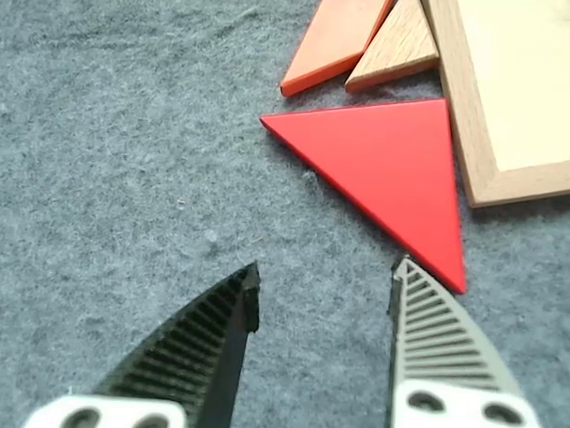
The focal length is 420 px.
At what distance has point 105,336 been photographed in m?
0.167

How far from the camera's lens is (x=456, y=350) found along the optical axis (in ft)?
0.295

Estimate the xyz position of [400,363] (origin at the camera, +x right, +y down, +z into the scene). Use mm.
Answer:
(24, 31, 87)

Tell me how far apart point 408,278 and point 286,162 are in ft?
0.229

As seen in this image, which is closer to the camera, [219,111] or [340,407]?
[340,407]

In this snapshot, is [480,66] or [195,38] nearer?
[480,66]

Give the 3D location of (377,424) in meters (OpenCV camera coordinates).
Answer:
(0.030, 0.070, 0.141)

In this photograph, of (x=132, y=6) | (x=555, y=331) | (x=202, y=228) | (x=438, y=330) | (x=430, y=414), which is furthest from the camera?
(x=132, y=6)

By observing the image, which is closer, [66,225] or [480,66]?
[480,66]

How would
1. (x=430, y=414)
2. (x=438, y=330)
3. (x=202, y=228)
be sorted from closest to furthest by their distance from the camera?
1. (x=430, y=414)
2. (x=438, y=330)
3. (x=202, y=228)

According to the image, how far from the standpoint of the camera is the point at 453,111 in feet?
0.488

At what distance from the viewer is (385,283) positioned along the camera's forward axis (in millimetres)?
149

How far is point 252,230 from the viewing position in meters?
0.163

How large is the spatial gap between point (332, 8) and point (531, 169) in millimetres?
93

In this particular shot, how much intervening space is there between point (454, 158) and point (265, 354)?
97mm

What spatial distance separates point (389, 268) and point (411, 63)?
7.4 centimetres

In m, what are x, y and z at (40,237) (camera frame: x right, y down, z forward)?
(-0.105, 0.010, 0.182)

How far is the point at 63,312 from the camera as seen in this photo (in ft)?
0.567

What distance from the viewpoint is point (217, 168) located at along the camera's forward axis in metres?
0.171

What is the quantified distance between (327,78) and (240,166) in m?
0.048

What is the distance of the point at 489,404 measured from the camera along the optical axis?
0.245 ft

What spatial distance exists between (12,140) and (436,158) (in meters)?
0.185

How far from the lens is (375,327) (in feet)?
0.482
